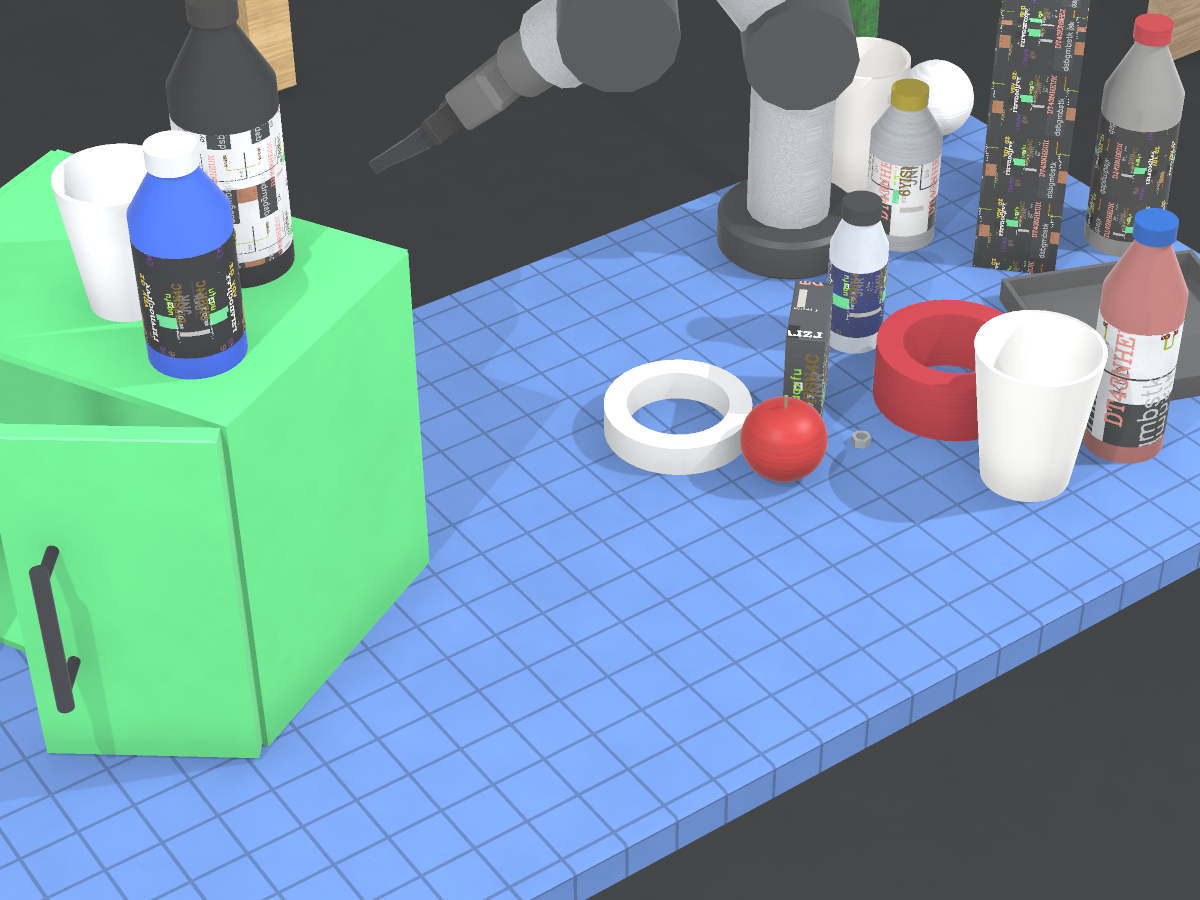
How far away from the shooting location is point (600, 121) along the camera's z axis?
3.938 meters

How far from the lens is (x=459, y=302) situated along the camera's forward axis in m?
1.898

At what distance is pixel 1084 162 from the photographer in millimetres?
3823

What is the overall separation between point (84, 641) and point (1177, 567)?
29.53 inches

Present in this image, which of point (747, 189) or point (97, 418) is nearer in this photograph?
point (97, 418)

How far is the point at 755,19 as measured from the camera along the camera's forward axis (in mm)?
1800

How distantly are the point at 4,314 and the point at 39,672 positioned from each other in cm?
22.0

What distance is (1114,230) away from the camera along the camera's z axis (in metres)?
1.929

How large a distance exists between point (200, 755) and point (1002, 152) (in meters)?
0.797

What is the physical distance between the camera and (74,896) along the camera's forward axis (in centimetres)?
141.1

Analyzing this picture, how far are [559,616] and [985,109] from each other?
254.2 cm

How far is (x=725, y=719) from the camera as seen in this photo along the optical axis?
152.4cm

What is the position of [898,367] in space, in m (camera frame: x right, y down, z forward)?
(0.219, -0.060, 1.742)

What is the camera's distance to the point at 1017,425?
5.398ft

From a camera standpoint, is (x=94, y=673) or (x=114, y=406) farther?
(x=114, y=406)

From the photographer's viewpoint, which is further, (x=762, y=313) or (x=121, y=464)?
(x=762, y=313)

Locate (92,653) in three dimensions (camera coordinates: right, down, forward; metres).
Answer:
(-0.309, 0.124, 1.446)
